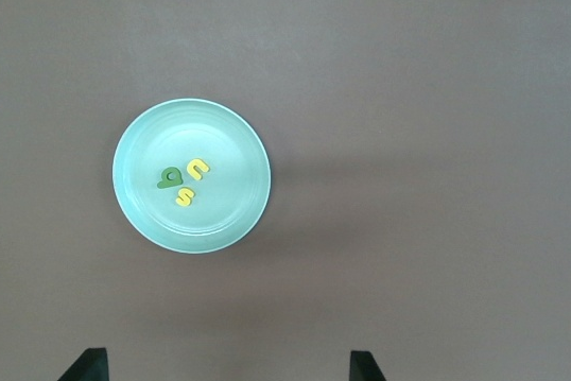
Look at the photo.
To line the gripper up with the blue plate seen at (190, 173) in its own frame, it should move 3.0 in left and 2.6 in up.
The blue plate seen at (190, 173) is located 15.3 in from the end effector's fingertips.
